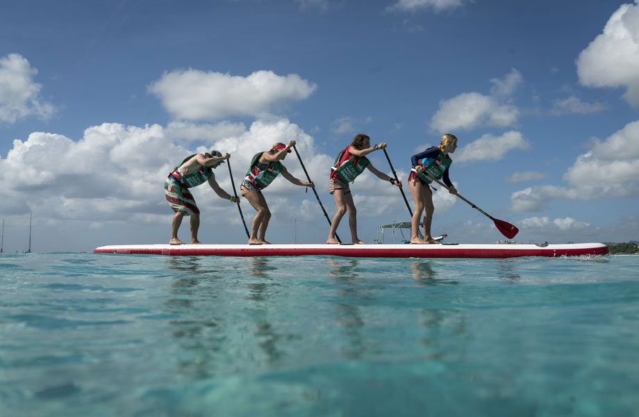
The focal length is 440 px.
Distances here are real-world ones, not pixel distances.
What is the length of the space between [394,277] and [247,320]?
105 inches

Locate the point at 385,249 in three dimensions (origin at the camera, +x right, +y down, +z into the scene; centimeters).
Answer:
(140, 87, 944)

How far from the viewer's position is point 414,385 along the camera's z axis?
1711mm

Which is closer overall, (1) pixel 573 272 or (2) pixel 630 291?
(2) pixel 630 291

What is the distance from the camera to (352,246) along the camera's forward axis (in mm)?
9781

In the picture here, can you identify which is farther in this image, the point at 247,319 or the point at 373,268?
the point at 373,268

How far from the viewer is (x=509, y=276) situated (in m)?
5.18

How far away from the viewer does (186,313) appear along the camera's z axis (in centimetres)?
308

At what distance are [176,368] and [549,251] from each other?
892 cm

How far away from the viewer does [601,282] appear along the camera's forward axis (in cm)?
430

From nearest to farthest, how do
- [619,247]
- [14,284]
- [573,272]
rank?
[14,284], [573,272], [619,247]

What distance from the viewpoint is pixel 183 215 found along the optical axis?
1171 cm

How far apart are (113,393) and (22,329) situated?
4.71 ft

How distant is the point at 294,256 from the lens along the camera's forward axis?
9742 mm

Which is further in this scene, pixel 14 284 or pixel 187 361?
pixel 14 284

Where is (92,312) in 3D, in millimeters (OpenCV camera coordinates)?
(-1655, 756, 3223)

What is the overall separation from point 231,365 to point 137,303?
1.93 metres

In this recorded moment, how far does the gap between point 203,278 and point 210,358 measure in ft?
11.0

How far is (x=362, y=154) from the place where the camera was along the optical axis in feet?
33.1

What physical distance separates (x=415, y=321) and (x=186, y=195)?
9890 mm

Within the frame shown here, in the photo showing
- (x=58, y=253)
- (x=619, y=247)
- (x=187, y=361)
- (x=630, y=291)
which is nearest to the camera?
(x=187, y=361)

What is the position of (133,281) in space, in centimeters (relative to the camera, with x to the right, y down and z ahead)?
(-212, 84, 505)

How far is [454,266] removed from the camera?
22.9 ft
